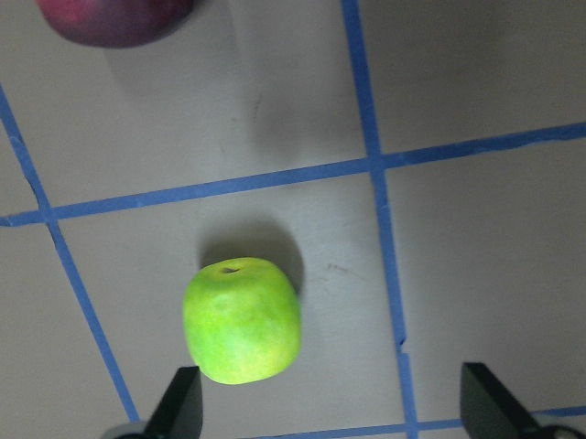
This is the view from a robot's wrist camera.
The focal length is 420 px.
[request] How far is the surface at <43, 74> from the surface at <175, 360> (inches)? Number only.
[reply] 9.2
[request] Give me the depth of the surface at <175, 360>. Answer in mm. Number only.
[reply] 352
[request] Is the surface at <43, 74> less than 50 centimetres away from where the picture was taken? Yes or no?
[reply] yes
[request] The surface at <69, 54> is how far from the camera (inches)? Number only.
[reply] 10.5
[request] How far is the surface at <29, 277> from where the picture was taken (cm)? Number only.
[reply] 32.9
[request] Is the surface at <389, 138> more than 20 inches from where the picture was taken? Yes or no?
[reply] no
